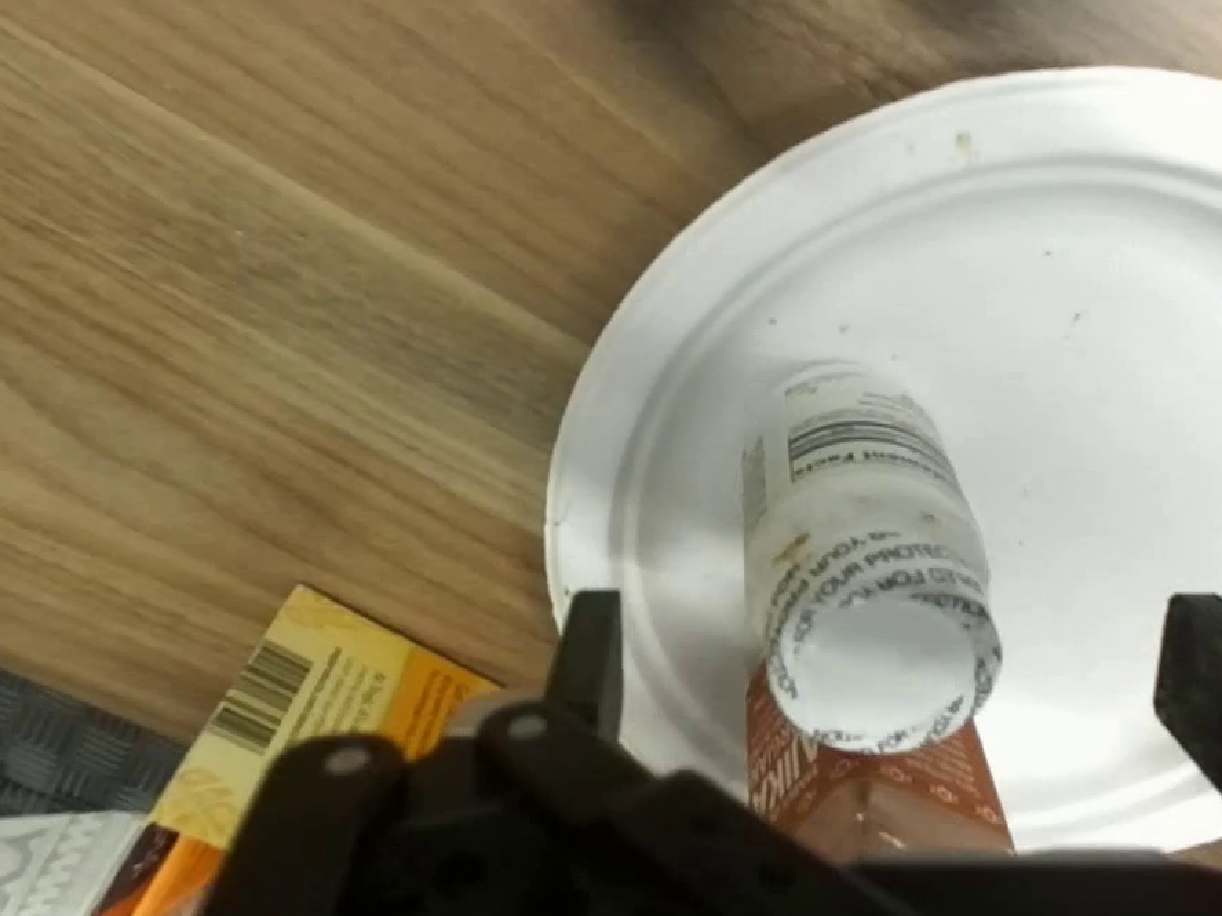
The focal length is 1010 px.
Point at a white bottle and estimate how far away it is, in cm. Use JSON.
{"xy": [874, 635], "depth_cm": 16.7}
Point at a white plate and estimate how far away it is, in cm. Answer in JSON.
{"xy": [1168, 291], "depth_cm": 22.2}
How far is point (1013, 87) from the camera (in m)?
0.186
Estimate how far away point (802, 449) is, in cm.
19.9
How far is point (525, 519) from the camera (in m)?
0.256
